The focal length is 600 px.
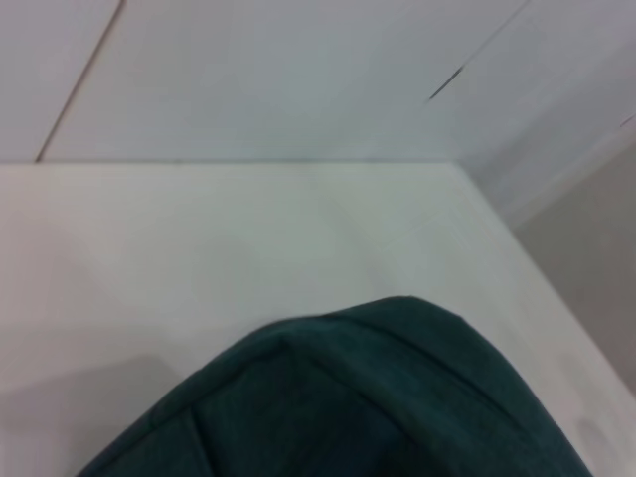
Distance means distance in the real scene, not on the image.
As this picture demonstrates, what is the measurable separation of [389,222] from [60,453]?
434mm

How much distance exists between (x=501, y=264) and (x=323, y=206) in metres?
0.30

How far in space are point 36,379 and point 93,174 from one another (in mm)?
164

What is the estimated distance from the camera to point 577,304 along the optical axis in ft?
5.37

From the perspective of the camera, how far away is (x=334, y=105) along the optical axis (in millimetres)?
547

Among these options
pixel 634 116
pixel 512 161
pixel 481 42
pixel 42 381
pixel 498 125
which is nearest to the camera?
pixel 42 381

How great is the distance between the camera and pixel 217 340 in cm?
41.3

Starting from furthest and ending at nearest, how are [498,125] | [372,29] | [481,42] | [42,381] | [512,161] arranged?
[512,161]
[498,125]
[481,42]
[372,29]
[42,381]

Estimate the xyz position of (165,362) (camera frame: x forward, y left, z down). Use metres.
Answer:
(0.376, 0.091, 0.075)

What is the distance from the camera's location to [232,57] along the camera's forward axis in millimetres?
412

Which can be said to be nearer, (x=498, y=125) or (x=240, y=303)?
(x=240, y=303)

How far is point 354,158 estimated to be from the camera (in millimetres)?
681

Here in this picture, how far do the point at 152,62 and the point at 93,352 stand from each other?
0.18 meters

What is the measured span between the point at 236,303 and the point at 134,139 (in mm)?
140

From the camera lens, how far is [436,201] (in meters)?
0.77

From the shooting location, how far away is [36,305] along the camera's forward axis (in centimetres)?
34.6

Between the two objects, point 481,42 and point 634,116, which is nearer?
point 481,42

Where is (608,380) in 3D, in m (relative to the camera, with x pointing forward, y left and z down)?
(0.781, -0.379, 0.177)

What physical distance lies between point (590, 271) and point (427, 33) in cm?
128.5

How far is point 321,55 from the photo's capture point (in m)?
0.46

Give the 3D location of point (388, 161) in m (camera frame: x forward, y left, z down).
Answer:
(0.744, -0.093, -0.099)

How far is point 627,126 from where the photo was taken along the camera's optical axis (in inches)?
50.00

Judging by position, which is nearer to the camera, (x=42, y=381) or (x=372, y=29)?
(x=42, y=381)
